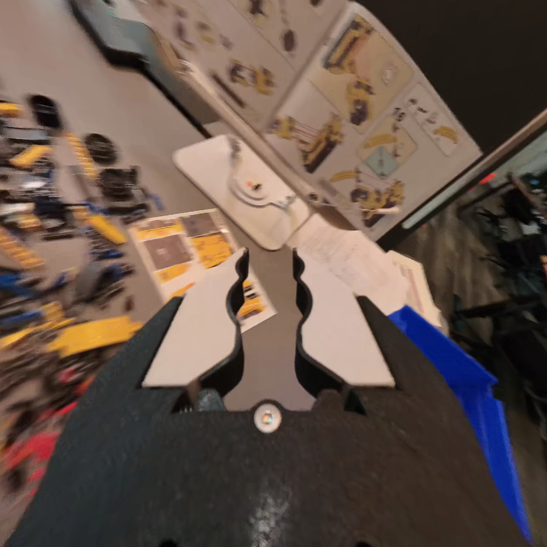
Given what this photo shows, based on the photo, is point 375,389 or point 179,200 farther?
point 179,200

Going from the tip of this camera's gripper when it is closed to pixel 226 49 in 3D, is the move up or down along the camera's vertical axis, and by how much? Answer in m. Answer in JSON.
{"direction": "up", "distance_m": 0.208}

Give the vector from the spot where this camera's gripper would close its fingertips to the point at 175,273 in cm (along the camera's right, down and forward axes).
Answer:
(-12.5, 1.5, 13.9)

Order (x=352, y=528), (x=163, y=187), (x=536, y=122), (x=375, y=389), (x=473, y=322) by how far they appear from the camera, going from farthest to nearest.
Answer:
(x=473, y=322), (x=163, y=187), (x=536, y=122), (x=375, y=389), (x=352, y=528)

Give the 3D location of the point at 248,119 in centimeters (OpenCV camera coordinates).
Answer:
(-2.8, -16.7, 24.9)

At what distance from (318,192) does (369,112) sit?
8.4cm

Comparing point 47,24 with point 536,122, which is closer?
point 536,122

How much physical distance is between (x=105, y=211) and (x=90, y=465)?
30.3cm

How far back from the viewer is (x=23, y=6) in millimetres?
342

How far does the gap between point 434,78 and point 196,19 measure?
23.1cm

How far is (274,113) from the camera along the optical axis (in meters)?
0.241

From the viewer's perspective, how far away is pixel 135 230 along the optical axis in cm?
28.9

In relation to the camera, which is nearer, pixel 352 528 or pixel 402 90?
pixel 352 528

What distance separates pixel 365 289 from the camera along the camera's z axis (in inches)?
18.27

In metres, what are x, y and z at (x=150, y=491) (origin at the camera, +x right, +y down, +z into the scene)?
(-0.022, 0.040, 0.042)

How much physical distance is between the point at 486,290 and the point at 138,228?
12.079 feet

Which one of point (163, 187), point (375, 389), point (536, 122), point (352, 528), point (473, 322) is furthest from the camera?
point (473, 322)

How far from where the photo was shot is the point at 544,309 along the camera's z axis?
144.2 centimetres

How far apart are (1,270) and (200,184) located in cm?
24.7

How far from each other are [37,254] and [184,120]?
0.322m

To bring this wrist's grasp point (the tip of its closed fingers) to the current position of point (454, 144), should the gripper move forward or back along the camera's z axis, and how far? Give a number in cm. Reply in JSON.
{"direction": "forward", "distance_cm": 6.5}

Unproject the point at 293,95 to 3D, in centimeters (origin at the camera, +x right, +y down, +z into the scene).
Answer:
(2.0, -17.7, 22.9)

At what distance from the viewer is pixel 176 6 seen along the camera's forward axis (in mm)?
228

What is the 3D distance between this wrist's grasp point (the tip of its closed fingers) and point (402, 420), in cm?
11.4

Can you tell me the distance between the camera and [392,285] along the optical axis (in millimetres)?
516

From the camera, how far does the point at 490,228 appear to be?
12.628ft

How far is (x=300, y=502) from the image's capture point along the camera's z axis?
0.041 metres
